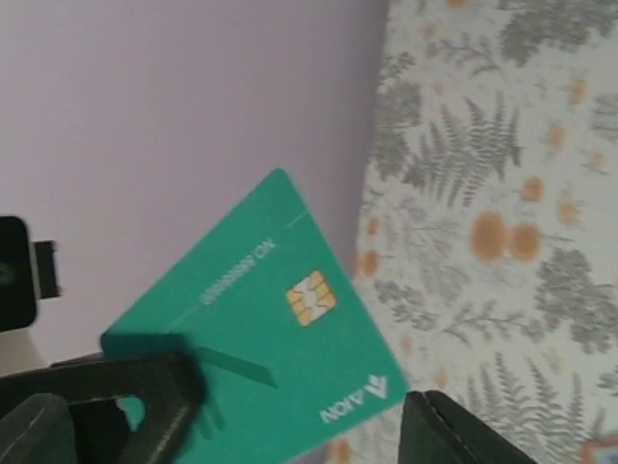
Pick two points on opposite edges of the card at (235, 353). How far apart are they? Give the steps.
Physical span ~ 5.1 cm
Opposite edges: (184, 257), (292, 459)
Span in the image = sqrt((292 - 184)**2 + (459 - 257)**2) = 229 px
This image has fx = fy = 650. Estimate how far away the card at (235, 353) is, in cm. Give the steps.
Distance = focal length * physical span / span in the image = 650 * 5.1 / 229 = 14.5 cm
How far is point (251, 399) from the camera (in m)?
0.15
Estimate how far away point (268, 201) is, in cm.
13.4
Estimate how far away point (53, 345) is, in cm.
65.4
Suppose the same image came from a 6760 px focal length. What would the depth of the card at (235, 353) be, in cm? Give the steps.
Distance = focal length * physical span / span in the image = 6760 * 5.1 / 229 = 150.6 cm
